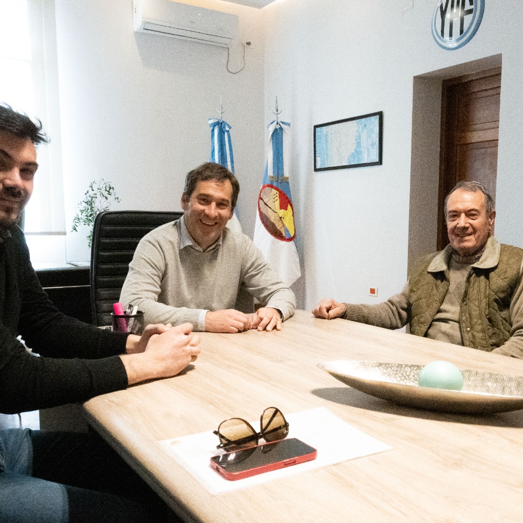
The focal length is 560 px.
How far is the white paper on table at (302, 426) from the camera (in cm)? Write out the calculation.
Endpoints: (158, 442), (392, 448)
True size ≈ 37.8 cm
Apparent size = √((392 − 158)² + (448 − 442)²) = 234 px
Depth = focal length × true size ÷ apparent size = 560 × 37.8 ÷ 234 = 90.5 cm
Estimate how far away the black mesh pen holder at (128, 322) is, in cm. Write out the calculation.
Endpoints: (112, 323), (143, 323)
True size ≈ 9.6 cm
Apparent size = 143 − 112 = 31 px
Depth = focal length × true size ÷ apparent size = 560 × 9.6 ÷ 31 = 173.4 cm
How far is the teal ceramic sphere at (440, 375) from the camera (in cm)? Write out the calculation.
Endpoints: (419, 374), (463, 379)
True size ≈ 8.5 cm
Apparent size = √((463 − 419)² + (379 − 374)²) = 44 px
Depth = focal length × true size ÷ apparent size = 560 × 8.5 ÷ 44 = 108.2 cm
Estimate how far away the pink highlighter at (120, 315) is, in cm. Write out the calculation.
Endpoints: (120, 302), (120, 332)
True size ≈ 8.8 cm
Apparent size = 332 − 302 = 30 px
Depth = focal length × true size ÷ apparent size = 560 × 8.8 ÷ 30 = 164.3 cm
